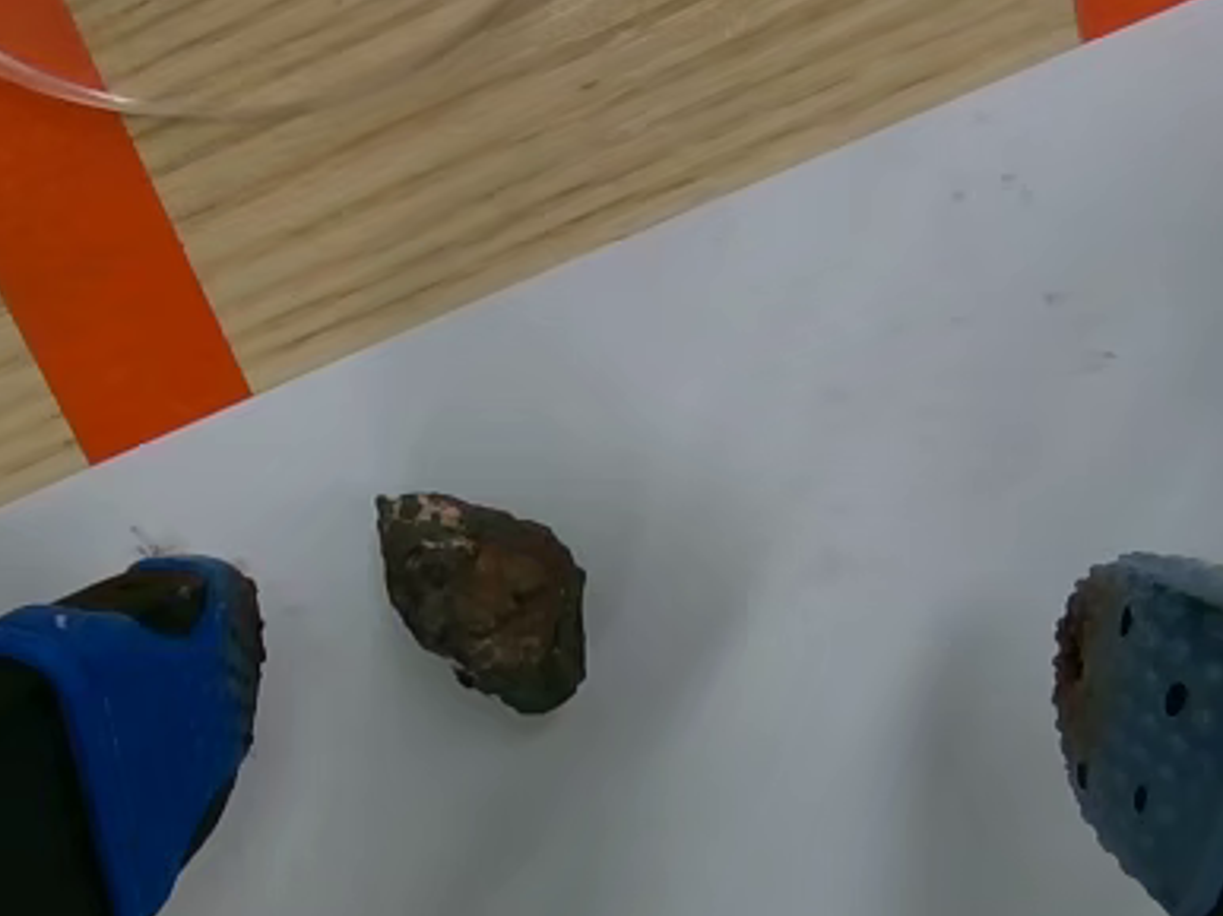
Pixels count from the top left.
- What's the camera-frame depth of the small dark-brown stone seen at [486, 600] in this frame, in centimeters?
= 12.5
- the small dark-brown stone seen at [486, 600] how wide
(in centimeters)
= 2.0
